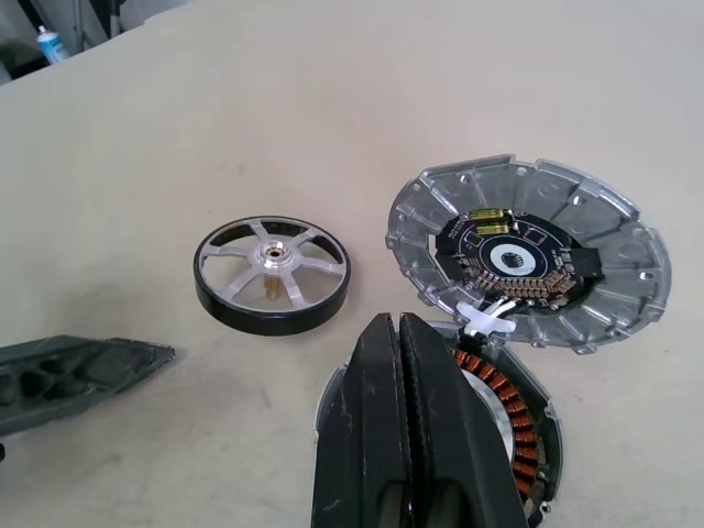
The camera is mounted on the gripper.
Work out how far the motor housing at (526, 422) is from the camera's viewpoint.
~16.1cm
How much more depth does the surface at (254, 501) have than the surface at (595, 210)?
~5.3cm
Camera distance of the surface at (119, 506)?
~17.7cm
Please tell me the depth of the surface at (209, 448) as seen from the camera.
~18.8cm
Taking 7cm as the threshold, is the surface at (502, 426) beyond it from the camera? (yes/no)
yes
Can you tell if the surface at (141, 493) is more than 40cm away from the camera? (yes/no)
no
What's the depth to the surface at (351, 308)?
~23.3cm
